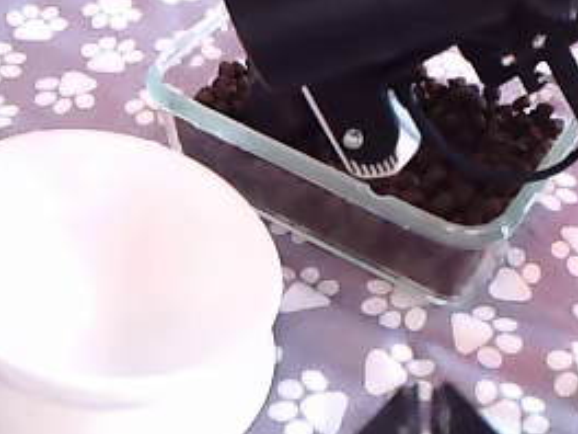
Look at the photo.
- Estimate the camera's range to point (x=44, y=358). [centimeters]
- Approximately 33.7 cm.
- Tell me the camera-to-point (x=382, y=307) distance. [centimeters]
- Approximately 44.3 cm.
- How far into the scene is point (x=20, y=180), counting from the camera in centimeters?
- Approximately 39.5 cm.
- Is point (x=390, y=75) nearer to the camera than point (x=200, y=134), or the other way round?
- Point (x=390, y=75).
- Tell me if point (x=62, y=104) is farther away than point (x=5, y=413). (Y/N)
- Y.
